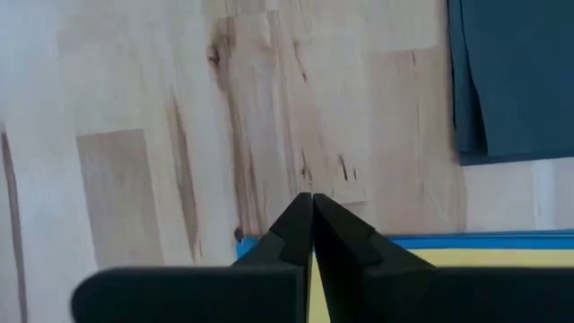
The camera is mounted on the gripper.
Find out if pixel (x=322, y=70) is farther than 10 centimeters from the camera yes
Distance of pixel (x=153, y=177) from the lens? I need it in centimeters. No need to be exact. 17
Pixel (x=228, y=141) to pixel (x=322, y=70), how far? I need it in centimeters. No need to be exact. 7
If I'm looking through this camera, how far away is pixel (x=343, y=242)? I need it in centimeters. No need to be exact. 7
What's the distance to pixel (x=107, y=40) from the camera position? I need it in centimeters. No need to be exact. 17
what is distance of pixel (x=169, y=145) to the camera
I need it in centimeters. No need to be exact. 17
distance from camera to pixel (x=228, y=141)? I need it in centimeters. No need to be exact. 17
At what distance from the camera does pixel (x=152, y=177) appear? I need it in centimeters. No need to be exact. 17
